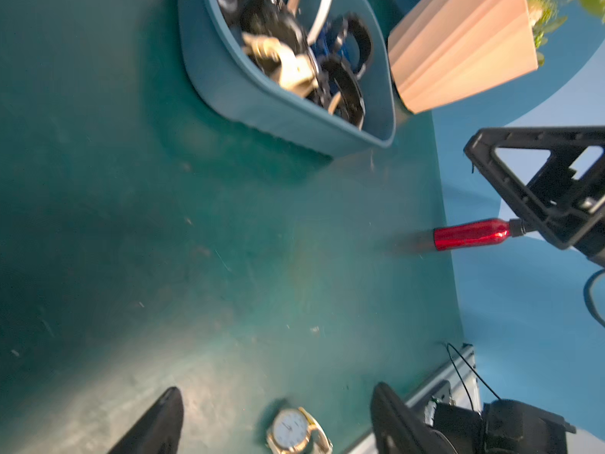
What three-part shift, in the hand's frame, reaches the watch?

12 mm right; 134 mm down; 56 mm forward.

